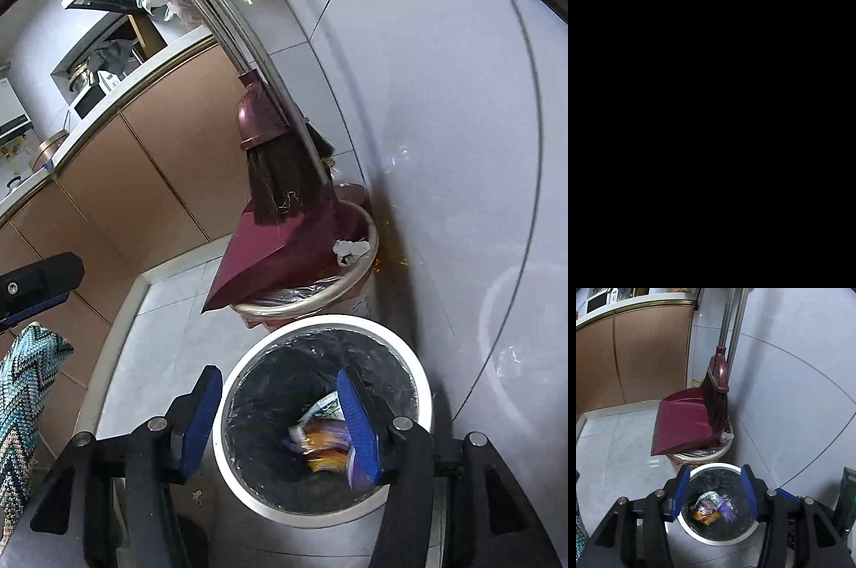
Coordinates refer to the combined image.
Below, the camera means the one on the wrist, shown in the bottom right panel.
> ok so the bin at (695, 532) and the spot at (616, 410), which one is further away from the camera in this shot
The spot at (616, 410).
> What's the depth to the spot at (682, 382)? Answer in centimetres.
Approximately 83.3cm.
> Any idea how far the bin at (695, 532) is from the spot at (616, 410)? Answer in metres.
Approximately 0.962m.
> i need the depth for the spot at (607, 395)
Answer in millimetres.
Approximately 671mm.
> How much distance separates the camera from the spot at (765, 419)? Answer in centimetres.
Approximately 36.1cm.
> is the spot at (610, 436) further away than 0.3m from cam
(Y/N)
Y.
